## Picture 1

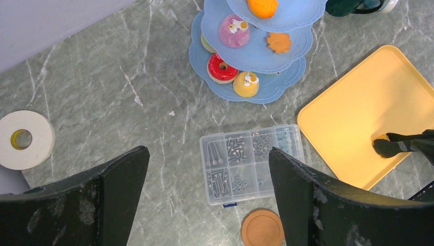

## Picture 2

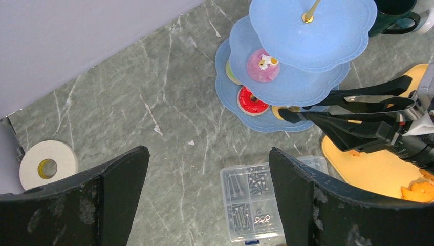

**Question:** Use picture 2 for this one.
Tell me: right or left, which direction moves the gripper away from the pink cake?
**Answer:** Left.

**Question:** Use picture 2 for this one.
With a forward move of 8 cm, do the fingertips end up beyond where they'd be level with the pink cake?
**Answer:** No.

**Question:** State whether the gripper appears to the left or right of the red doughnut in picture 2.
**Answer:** Left.

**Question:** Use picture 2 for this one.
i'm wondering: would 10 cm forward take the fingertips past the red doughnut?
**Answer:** No.

